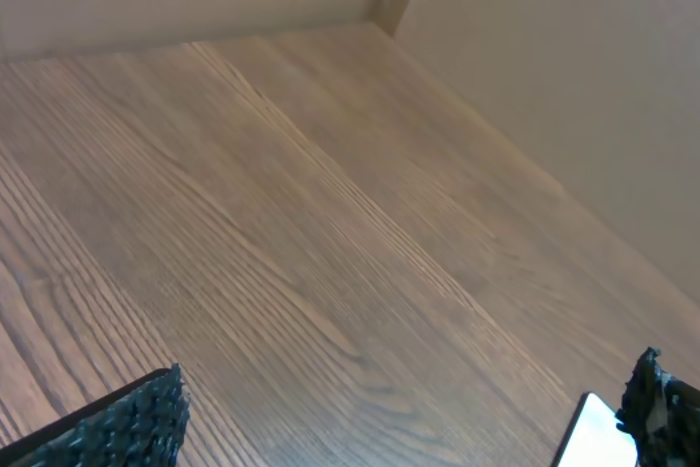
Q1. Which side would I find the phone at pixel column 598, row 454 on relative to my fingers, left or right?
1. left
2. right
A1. 2

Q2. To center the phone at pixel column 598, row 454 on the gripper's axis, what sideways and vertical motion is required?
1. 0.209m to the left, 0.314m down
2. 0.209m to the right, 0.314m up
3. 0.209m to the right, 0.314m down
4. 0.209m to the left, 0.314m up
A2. 3

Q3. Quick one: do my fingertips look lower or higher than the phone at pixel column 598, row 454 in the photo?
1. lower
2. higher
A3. 2

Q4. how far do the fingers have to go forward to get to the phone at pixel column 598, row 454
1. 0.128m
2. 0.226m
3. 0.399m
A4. 2

